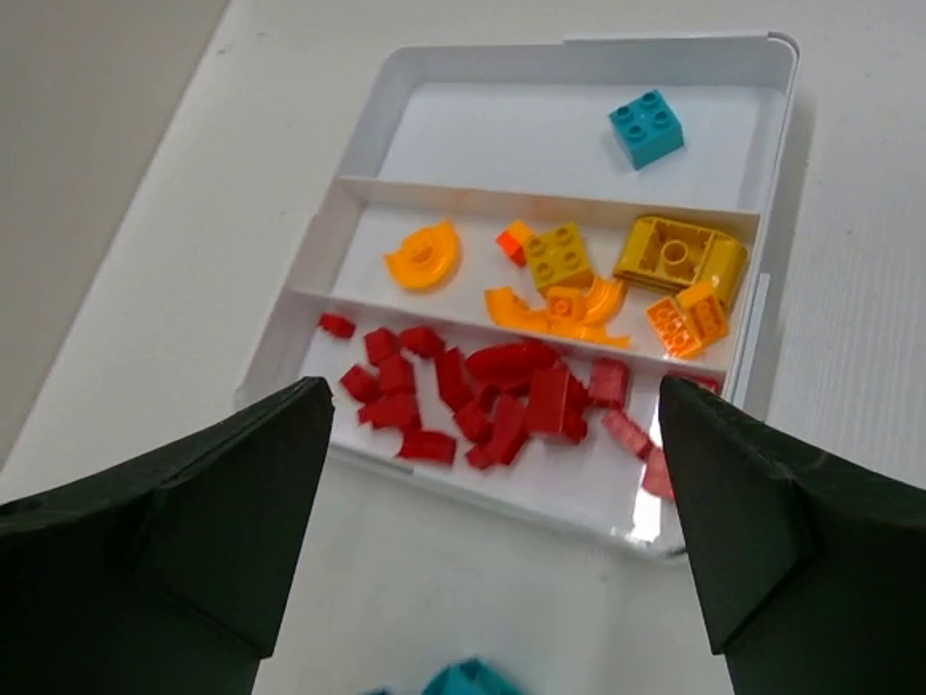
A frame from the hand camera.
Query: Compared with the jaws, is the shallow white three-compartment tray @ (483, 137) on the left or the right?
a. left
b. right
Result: a
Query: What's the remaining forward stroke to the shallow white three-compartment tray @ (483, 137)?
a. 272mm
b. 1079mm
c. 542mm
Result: a
